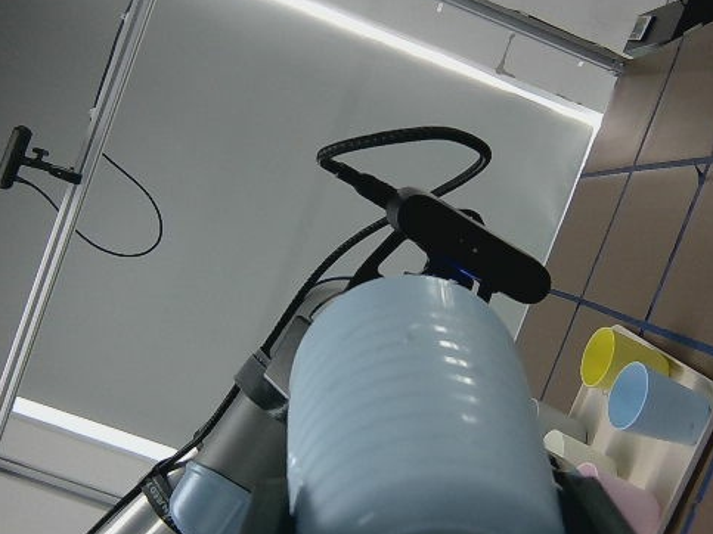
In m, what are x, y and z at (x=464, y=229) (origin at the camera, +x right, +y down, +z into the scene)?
(0.051, -0.018, 0.326)

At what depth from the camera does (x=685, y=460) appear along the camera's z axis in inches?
28.55

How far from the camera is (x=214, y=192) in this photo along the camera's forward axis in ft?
7.291

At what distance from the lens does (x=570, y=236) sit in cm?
131.3

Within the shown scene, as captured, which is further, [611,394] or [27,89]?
[27,89]

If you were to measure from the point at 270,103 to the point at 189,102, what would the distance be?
0.255m

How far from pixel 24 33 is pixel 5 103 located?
9.13 inches

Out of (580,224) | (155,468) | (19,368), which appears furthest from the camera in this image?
(19,368)

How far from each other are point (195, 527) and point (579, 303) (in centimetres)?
88.3

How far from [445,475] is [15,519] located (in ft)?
4.858

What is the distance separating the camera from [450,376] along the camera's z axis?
150 millimetres

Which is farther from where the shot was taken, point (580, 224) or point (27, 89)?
point (27, 89)

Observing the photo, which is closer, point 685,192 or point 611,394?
point 611,394

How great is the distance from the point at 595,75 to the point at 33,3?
172.8 cm

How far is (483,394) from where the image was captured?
0.148 meters

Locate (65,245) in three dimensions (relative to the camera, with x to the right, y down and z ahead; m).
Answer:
(-0.588, -0.043, 1.408)

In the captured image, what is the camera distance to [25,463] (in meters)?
1.460

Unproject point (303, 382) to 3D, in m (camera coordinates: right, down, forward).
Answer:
(-0.013, 0.029, 0.173)

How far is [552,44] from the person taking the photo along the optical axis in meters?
1.376

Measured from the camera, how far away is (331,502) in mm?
130

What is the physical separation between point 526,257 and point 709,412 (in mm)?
500

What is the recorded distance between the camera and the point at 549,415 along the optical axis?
96.6 centimetres

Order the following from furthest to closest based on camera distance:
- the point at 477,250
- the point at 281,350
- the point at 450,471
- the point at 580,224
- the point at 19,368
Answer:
the point at 19,368 > the point at 580,224 > the point at 281,350 > the point at 477,250 > the point at 450,471
